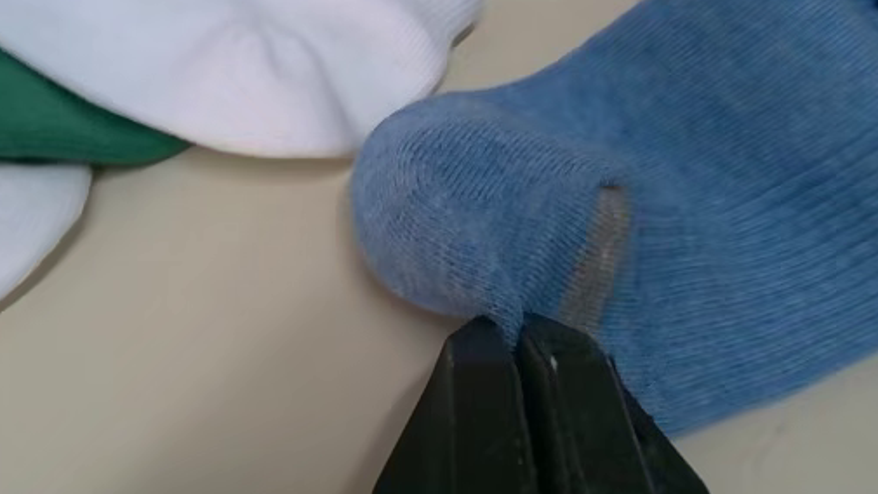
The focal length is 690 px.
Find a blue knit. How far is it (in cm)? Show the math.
Pixel: (784, 143)
Edge pixels: (613, 25), (848, 363)
Span in pixels = √((848 - 613)² + (363 - 25)²) = 412 px
True span ≈ 7.7 cm
Depth = focal length · true span / span in pixels = 690 · 7.7 / 412 = 12.9 cm
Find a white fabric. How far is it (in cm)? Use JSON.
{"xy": [186, 4], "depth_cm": 13.6}
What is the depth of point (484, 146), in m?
0.11
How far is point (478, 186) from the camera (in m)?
0.10
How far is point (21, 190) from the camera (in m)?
0.11
